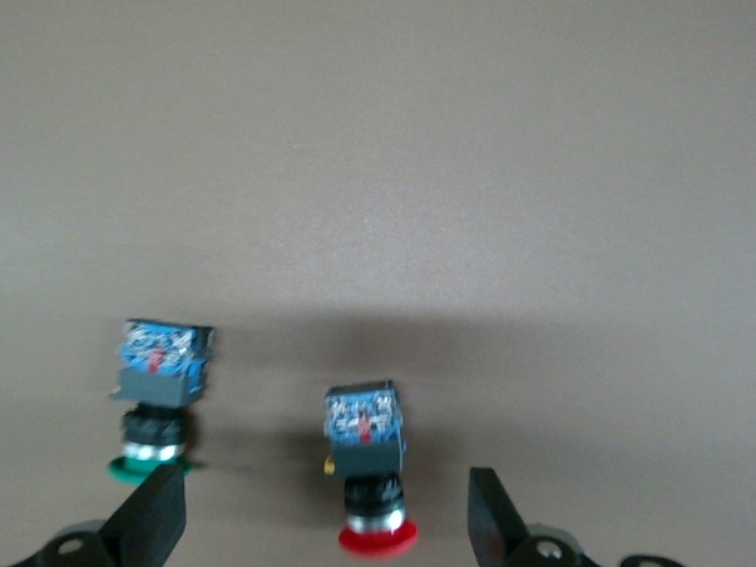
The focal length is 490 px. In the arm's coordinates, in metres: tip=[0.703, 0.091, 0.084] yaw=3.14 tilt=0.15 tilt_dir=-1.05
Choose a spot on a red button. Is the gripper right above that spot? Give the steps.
Red button: at (369, 471)
Spot straight below the gripper: (349, 433)
Gap right in the picture: about 0.009 m
Gap up in the picture: about -0.017 m
Picture right, in the arm's axes = (cos(yaw), sin(yaw)) = (cos(3.14), sin(3.14)) = (-1.000, 0.002)
Picture up, in the arm's axes = (-sin(yaw), cos(yaw)) = (-0.002, -1.000)
Move = gap right * picture right + gap up * picture up = 0.009 * (-1.000, 0.002) + (-0.017) * (-0.002, -1.000) = (-0.009, 0.017) m
Target = tip + move = (0.703, 0.091) + (-0.009, 0.017) = (0.694, 0.108) m
Distance to move = sqrt((-0.009)^2 + 0.017^2) = 0.019 m
Lined up (within 0.02 m)? 0.019 < 0.02, so yes
